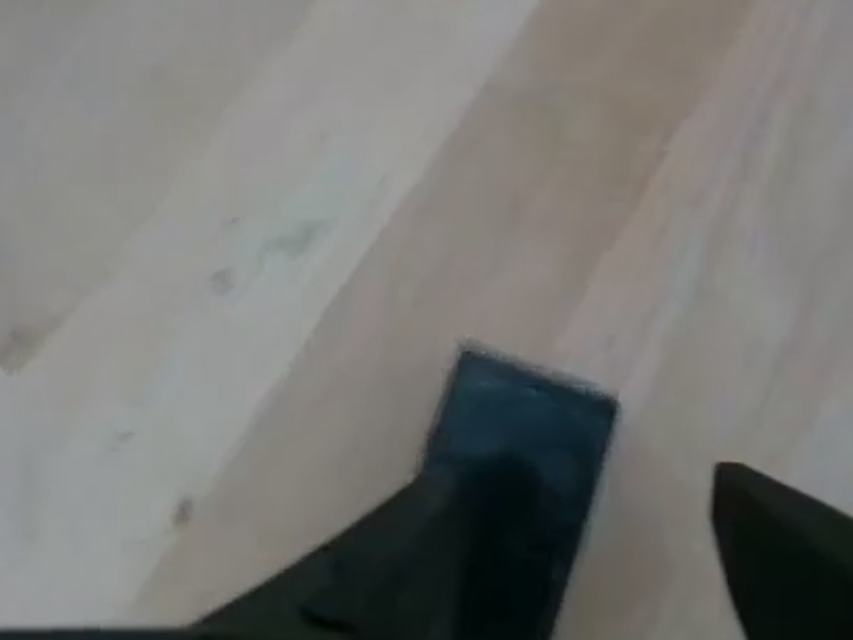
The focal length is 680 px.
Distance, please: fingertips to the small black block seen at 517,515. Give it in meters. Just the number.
0.017
